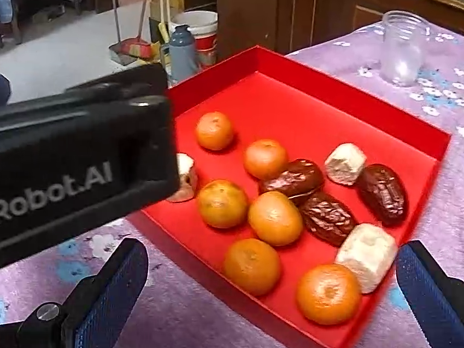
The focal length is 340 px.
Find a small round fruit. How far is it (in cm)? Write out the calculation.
Position in the image: (253, 266)
Opposite edges: (227, 251), (278, 279)
Apparent size = √((278 − 227)² + (279 − 251)²) = 58 px
Physical size ≈ 3.4 cm
Depth = focal length × physical size / apparent size = 340 × 3.4 / 58 = 19.9 cm
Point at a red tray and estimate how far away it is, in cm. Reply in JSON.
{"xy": [271, 95], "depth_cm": 36.1}
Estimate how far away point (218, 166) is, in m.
0.276
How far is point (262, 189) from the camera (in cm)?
23.9
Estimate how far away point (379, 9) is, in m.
1.318
